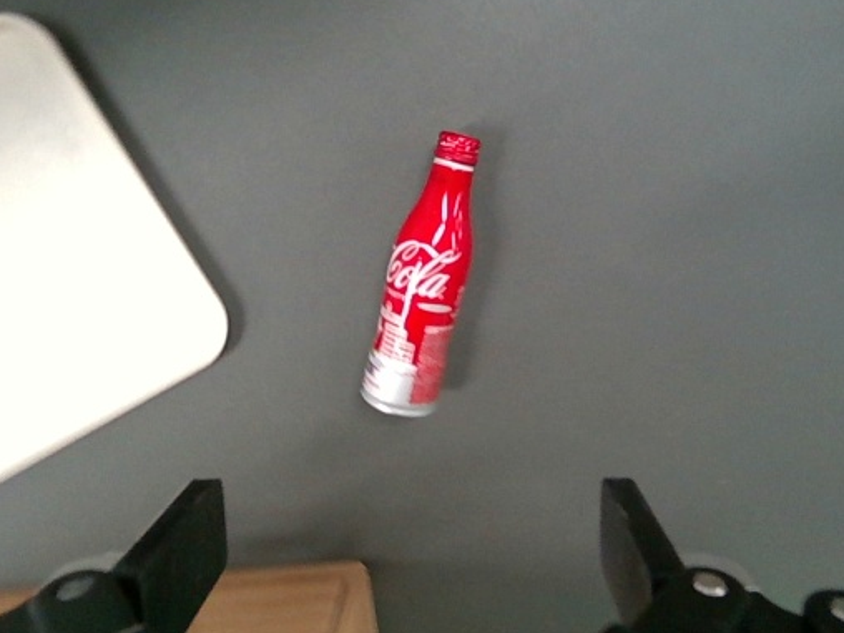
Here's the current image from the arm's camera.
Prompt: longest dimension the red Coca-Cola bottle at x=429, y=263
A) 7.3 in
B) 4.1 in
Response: A) 7.3 in

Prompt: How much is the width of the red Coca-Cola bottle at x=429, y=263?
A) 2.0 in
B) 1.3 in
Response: A) 2.0 in

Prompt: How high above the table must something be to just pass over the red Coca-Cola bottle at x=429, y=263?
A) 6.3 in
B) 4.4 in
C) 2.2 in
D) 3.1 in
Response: C) 2.2 in

